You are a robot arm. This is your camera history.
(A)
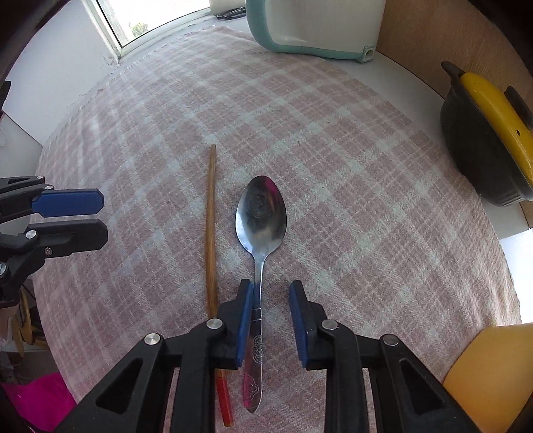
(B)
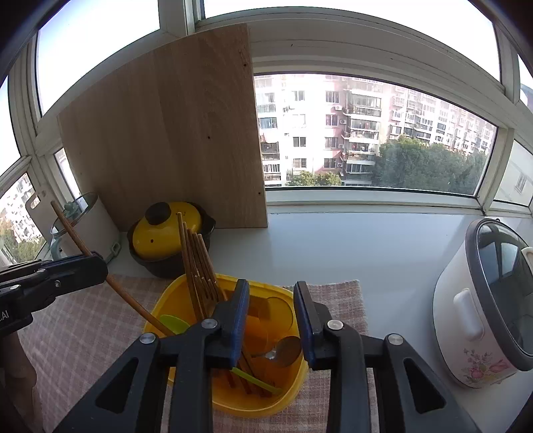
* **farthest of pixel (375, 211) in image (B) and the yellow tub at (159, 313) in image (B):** Pixel (375, 211) in image (B).
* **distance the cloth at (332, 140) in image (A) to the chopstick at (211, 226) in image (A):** 0.12 meters.
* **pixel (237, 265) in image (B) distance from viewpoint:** 0.38 meters.
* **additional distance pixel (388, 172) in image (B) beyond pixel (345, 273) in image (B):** 0.11 meters.
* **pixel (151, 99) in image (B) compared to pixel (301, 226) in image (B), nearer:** Pixel (151, 99) in image (B).
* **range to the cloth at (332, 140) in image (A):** 0.15 meters.
